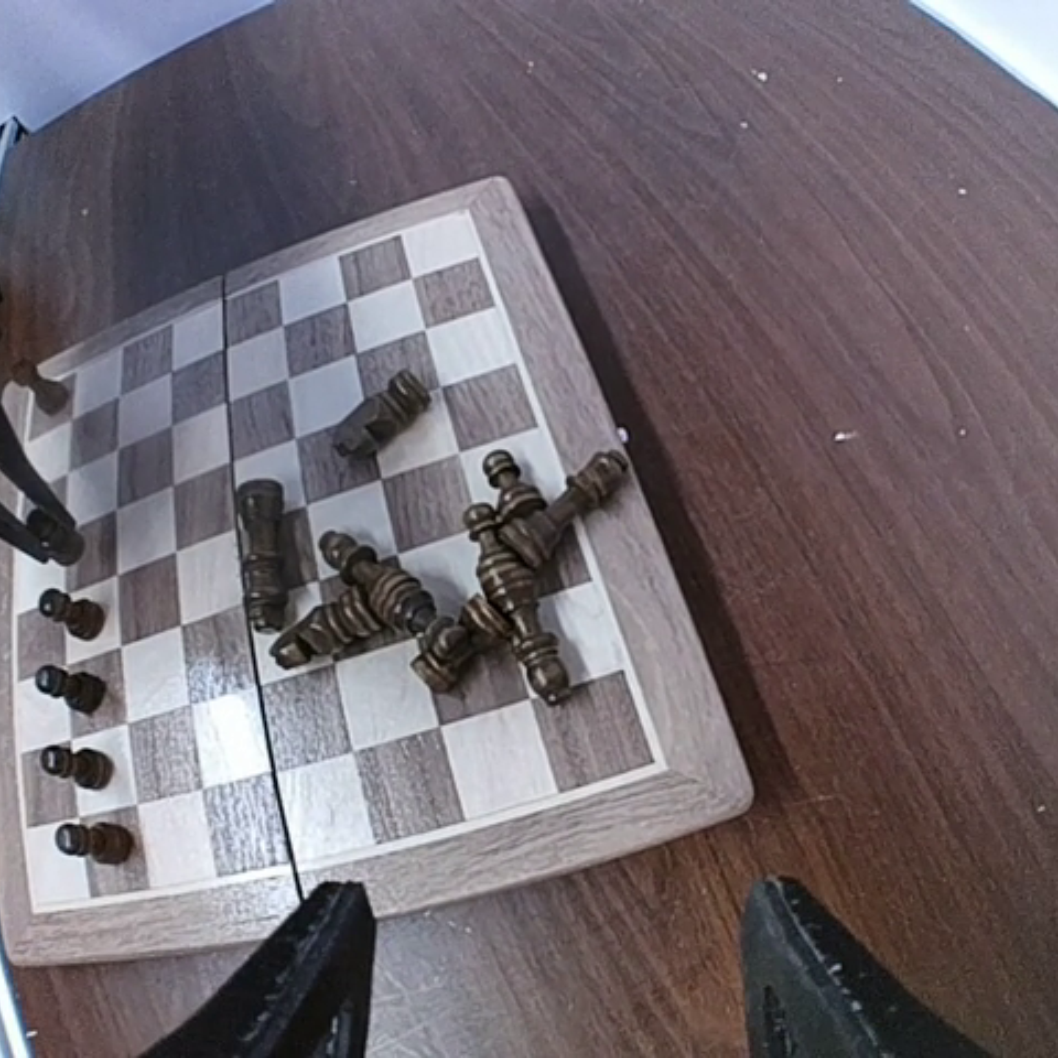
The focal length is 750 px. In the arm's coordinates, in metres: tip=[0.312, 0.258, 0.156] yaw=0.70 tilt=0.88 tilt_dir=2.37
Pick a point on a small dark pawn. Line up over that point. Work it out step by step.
Small dark pawn: at (84, 765)
Spot straight below the gripper: (607, 891)
Offset right in the image ≈ -0.181 m
Offset up in the image ≈ 0.031 m
Image right, in the arm's axes = (cos(yaw), sin(yaw)) = (cos(0.70), sin(0.70)) = (0.765, 0.644)
Image up, in the arm's axes = (-sin(yaw), cos(yaw)) = (-0.644, 0.765)
Move = offset right × image right + offset up × image up = -0.181 × (0.765, 0.644) + 0.031 × (-0.644, 0.765) = (-0.158, -0.093) m
Target = tip + move = (0.312, 0.258) + (-0.158, -0.093) = (0.154, 0.165) m
Distance to move = √((-0.158)² + (-0.093)²) = 0.183 m
Already lined up (within 0.02 m)? 0.183 ≥ 0.02, so no
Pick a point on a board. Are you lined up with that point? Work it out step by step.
Board: at (265, 781)
Spot straight below the gripper: (607, 891)
Offset right in the image ≈ -0.109 m
Offset up in the image ≈ 0.033 m
Image right, in the arm's axes = (cos(yaw), sin(yaw)) = (cos(0.70), sin(0.70)) = (0.765, 0.644)
Image up, in the arm's axes = (-sin(yaw), cos(yaw)) = (-0.644, 0.765)
Move = offset right × image right + offset up × image up = -0.109 × (0.765, 0.644) + 0.033 × (-0.644, 0.765) = (-0.105, -0.045) m
Target = tip + move = (0.312, 0.258) + (-0.105, -0.045) = (0.207, 0.213) m
Distance to move = √((-0.105)² + (-0.045)²) = 0.114 m
Lined up (within 0.02 m)? 0.114 ≥ 0.02, so no
